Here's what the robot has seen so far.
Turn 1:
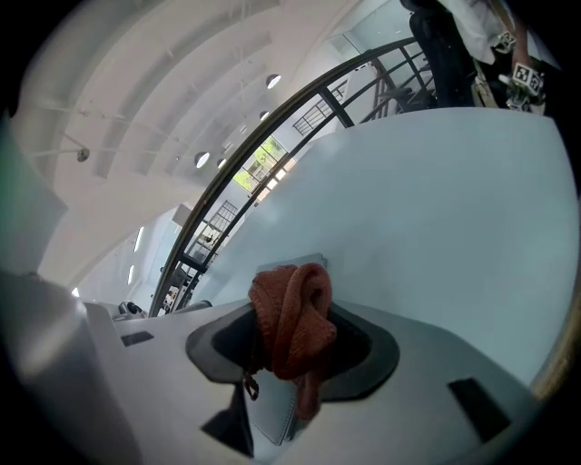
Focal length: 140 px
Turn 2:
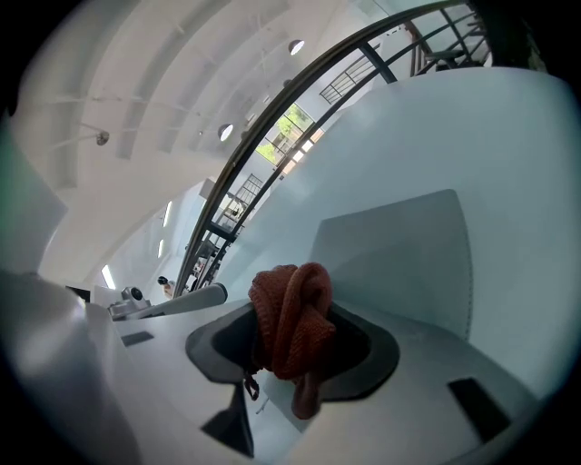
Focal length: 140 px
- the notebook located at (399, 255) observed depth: 0.1 meters.
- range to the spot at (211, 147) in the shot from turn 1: 4.3 meters.
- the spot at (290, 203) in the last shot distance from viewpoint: 0.4 meters.
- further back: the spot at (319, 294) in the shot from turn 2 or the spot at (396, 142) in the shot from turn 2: The spot at (396, 142) in the shot from turn 2.
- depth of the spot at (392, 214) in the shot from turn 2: 0.1 meters.
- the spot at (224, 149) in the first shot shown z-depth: 4.7 meters.
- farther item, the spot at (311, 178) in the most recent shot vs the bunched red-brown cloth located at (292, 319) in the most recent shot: The spot at (311, 178) in the most recent shot.
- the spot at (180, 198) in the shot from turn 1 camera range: 3.7 meters.
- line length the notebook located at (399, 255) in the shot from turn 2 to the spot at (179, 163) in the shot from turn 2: 4.9 meters.
